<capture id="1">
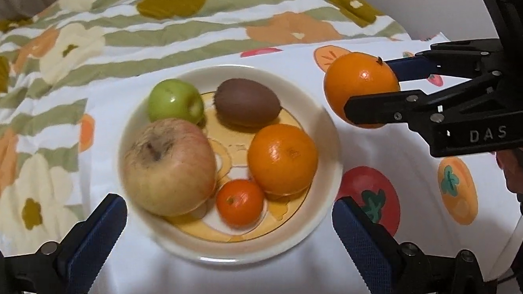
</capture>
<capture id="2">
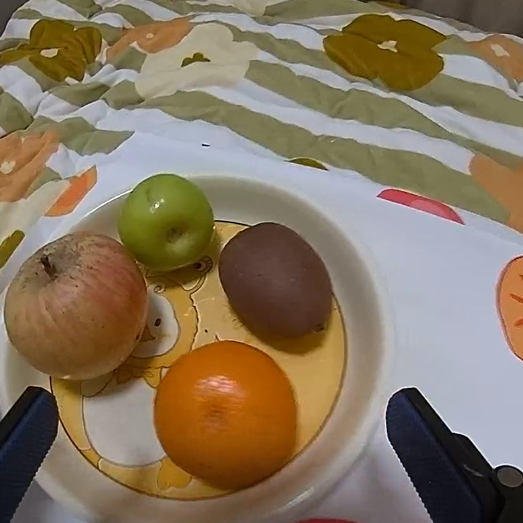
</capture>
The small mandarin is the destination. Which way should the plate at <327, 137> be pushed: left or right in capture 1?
left
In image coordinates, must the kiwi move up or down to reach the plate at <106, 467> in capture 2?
down
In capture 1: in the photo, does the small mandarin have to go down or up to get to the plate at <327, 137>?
up
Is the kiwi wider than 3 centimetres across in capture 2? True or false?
true
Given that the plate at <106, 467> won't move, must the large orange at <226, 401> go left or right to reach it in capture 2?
left
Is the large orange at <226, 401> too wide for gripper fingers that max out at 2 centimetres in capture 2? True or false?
true
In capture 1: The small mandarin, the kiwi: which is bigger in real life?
kiwi
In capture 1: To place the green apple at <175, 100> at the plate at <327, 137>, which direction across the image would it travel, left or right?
right
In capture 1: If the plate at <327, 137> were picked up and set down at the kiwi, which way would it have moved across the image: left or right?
left
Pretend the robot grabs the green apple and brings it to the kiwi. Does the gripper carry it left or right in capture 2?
right
